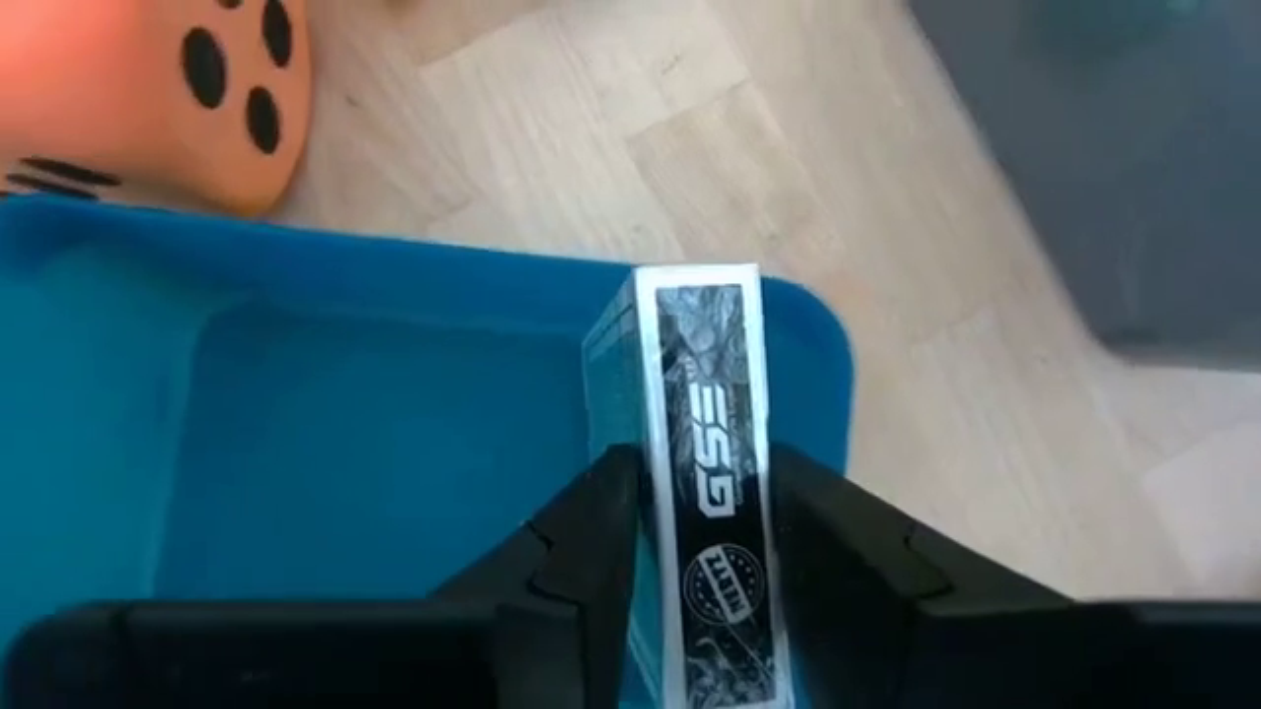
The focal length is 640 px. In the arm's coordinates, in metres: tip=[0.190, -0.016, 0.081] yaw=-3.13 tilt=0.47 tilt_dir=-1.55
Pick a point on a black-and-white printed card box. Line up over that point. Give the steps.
Black-and-white printed card box: pixel (704, 444)
Where the gripper would land: (694, 466)
Gap right in the picture ≈ 0.000 m
Gap up in the picture ≈ 0.004 m
Picture right, in the arm's axes = (cos(yaw), sin(yaw)) = (cos(-3.13), sin(-3.13)) = (-1.000, -0.012)
Picture up, in the arm's axes = (-sin(yaw), cos(yaw)) = (0.012, -1.000)
Move = gap right × picture right + gap up × picture up = 0.000 × (-1.000, -0.012) + 0.004 × (0.012, -1.000) = (0.000, -0.004) m
Target = tip + move = (0.190, -0.016) + (0.000, -0.004) = (0.190, -0.020) m
Distance to move = √(0.000² + (-0.004)²) = 0.004 m
Lined up already (within 0.02 m)? 0.004 < 0.02, so yes
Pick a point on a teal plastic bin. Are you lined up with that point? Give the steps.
Teal plastic bin: pixel (337, 422)
Where the gripper would land: (694, 466)
Gap right in the picture ≈ -0.100 m
Gap up in the picture ≈ 0.008 m
Picture right, in the arm's axes = (cos(yaw), sin(yaw)) = (cos(-3.13), sin(-3.13)) = (-1.000, -0.012)
Picture up, in the arm's axes = (-sin(yaw), cos(yaw)) = (0.012, -1.000)
Move = gap right × picture right + gap up × picture up = -0.100 × (-1.000, -0.012) + 0.008 × (0.012, -1.000) = (0.100, -0.007) m
Target = tip + move = (0.190, -0.016) + (0.100, -0.007) = (0.290, -0.023) m
Distance to move = √(0.100² + (-0.007)²) = 0.100 m
Lined up (within 0.02 m)? 0.100 ≥ 0.02, so no
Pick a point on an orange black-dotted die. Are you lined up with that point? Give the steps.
Orange black-dotted die: pixel (148, 89)
Where the gripper would land: (694, 466)
Gap right in the picture ≈ -0.109 m
Gap up in the picture ≈ 0.074 m
Picture right, in the arm's axes = (cos(yaw), sin(yaw)) = (cos(-3.13), sin(-3.13)) = (-1.000, -0.012)
Picture up, in the arm's axes = (-sin(yaw), cos(yaw)) = (0.012, -1.000)
Move = gap right × picture right + gap up × picture up = -0.109 × (-1.000, -0.012) + 0.074 × (0.012, -1.000) = (0.110, -0.073) m
Target = tip + move = (0.190, -0.016) + (0.110, -0.073) = (0.300, -0.089) m
Distance to move = √(0.110² + (-0.073)²) = 0.132 m
Lined up (within 0.02 m)? 0.132 ≥ 0.02, so no
